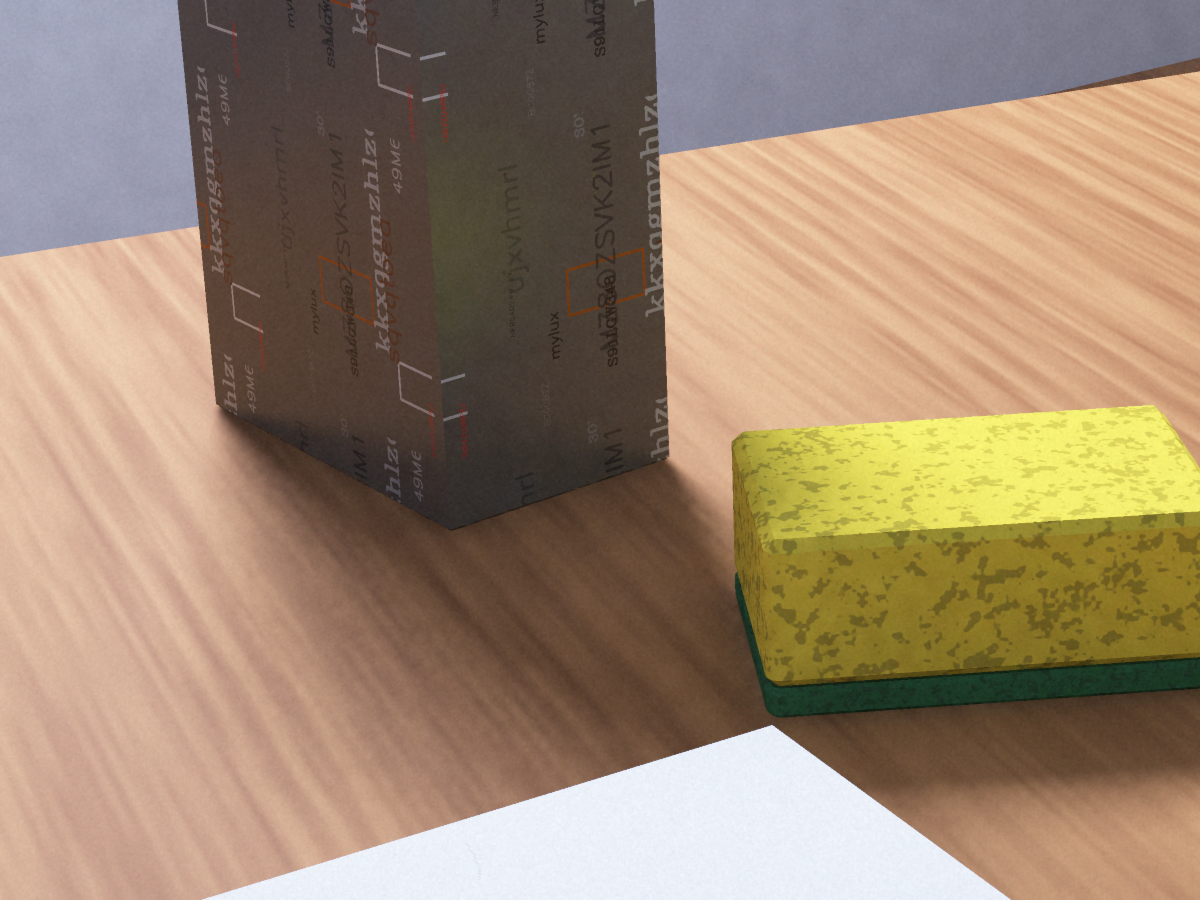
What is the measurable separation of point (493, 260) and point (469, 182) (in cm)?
1.9

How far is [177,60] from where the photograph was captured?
350.5cm

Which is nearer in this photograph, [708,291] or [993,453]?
[993,453]

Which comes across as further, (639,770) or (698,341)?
(698,341)

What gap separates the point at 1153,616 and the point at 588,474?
0.491 ft

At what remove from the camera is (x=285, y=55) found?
2.097 ft

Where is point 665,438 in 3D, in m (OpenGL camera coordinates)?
(0.014, 0.003, -0.666)

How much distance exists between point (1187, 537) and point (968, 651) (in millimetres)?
44

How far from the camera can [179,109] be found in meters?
3.525

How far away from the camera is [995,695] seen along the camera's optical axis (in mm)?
554

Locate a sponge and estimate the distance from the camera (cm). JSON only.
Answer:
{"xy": [968, 560], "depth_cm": 54.3}

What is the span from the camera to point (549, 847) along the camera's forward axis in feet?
1.451

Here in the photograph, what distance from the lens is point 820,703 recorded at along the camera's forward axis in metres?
0.552

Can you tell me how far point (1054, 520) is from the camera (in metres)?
0.543

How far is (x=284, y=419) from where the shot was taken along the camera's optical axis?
2.240 ft

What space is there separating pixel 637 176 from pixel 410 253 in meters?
0.054

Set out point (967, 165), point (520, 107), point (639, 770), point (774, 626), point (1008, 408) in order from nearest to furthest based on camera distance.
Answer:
point (639, 770), point (774, 626), point (520, 107), point (1008, 408), point (967, 165)

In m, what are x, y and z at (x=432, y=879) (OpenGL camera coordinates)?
(-0.024, -0.062, -0.435)
